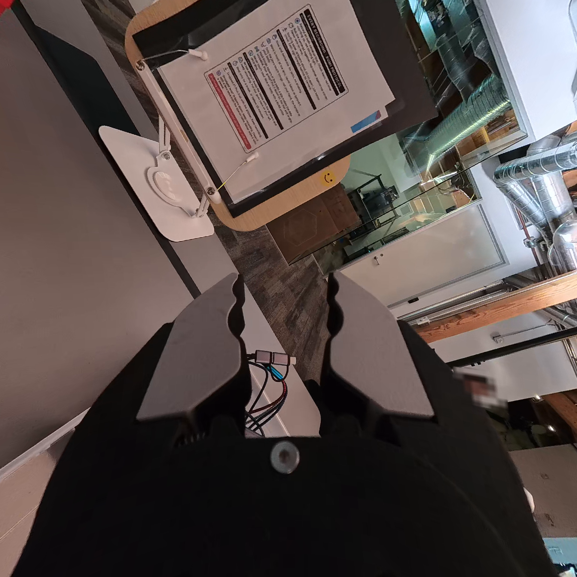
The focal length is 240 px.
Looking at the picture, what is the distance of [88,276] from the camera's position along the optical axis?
303 mm

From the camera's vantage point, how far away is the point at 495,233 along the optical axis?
10.784 feet

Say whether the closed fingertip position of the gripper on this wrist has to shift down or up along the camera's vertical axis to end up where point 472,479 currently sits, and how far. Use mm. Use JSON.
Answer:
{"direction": "down", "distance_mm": 46}

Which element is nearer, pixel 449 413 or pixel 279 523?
pixel 279 523

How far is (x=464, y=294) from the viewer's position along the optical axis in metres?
4.074

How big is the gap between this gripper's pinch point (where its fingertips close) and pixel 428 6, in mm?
4789

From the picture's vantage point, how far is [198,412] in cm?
6.3

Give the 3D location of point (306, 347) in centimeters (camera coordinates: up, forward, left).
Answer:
(-59.6, 243.3, -18.6)

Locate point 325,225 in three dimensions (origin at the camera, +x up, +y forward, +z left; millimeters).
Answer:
(696, 2676, -404)

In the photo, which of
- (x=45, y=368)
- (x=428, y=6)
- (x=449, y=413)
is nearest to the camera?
(x=449, y=413)

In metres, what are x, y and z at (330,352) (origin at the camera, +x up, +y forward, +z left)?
(-0.021, 0.079, -0.014)

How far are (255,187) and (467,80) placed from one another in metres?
4.498

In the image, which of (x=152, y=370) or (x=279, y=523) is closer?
(x=279, y=523)

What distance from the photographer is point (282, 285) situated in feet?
8.480

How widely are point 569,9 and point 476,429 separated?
10.532 feet

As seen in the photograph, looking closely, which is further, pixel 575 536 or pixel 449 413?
pixel 575 536

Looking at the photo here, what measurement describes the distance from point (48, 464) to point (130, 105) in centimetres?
62.4

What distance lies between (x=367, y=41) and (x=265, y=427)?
638 millimetres

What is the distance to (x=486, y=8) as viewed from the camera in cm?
181.0

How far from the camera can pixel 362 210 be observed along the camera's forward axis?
469.6 centimetres

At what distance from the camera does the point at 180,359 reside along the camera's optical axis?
0.077 meters

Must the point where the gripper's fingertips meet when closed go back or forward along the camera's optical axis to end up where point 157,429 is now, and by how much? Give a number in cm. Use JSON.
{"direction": "back", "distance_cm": 8.6}

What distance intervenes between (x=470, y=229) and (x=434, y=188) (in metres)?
1.056

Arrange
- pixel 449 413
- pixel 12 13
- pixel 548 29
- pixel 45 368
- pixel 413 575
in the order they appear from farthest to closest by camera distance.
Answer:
1. pixel 548 29
2. pixel 12 13
3. pixel 45 368
4. pixel 449 413
5. pixel 413 575

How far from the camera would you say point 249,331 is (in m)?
0.541

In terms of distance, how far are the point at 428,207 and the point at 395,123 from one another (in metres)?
4.295

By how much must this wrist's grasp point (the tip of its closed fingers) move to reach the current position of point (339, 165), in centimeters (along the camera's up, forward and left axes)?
(18.9, 23.9, -8.2)
